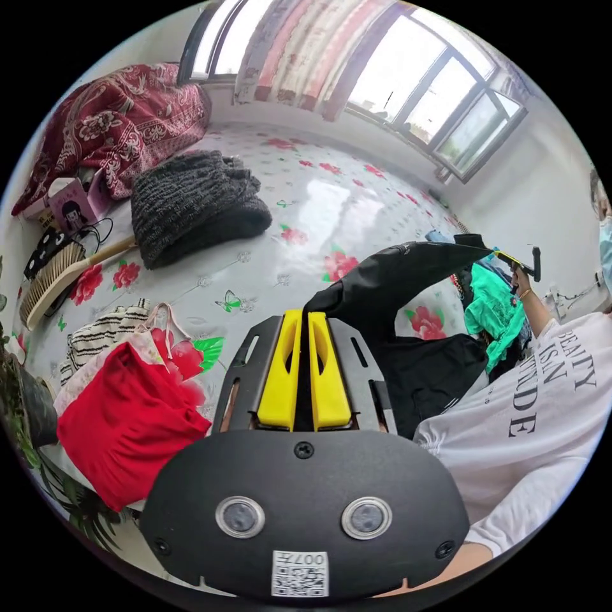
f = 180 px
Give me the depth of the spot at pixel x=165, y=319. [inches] ~9.6 inches
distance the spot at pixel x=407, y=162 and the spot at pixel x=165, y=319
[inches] ~73.5 inches
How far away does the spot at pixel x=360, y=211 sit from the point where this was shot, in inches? ~22.6 inches
